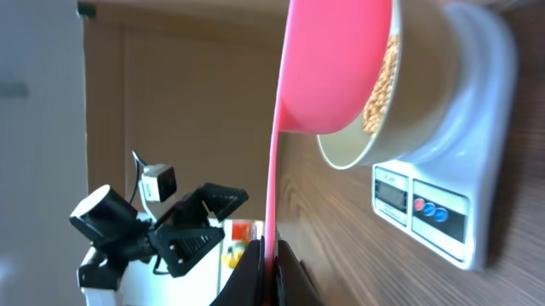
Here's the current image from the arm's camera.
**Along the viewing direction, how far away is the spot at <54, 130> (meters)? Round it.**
2.42m

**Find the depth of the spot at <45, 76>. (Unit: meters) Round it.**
2.33m

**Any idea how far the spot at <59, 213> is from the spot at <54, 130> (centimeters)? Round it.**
79cm

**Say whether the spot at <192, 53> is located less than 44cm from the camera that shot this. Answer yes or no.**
No

